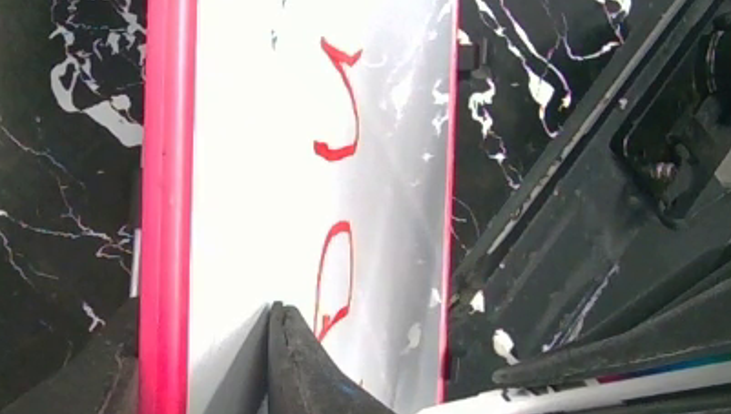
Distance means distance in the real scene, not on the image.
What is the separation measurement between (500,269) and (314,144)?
0.285 metres

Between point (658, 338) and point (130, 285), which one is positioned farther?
point (130, 285)

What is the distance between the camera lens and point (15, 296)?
0.297m

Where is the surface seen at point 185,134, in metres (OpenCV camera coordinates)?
(-0.025, -0.010, 0.108)

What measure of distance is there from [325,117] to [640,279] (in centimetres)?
36.9

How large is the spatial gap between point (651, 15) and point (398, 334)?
331 millimetres

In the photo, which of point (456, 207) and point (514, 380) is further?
point (456, 207)

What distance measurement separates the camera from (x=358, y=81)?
20.6 centimetres

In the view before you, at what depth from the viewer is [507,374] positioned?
0.228m

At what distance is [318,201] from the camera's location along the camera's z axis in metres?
0.175

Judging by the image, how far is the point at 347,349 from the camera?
0.204 m

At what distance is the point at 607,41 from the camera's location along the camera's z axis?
47.8 centimetres

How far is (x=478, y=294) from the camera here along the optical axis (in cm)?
43.4

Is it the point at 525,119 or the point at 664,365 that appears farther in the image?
the point at 525,119

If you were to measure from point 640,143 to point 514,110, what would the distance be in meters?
0.092

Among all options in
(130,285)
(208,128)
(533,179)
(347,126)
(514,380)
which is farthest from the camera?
(533,179)

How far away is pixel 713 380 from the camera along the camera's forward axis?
206mm

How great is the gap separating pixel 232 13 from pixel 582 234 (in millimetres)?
379

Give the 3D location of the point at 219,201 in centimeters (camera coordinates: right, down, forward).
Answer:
(-2.3, -0.1, 12.1)

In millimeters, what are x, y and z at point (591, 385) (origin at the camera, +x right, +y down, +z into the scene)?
(58, 47, 220)

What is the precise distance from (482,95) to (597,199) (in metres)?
0.101

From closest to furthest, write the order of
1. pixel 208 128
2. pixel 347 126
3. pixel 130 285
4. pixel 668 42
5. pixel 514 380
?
pixel 208 128 → pixel 347 126 → pixel 514 380 → pixel 130 285 → pixel 668 42

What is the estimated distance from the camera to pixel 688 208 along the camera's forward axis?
1.688 feet
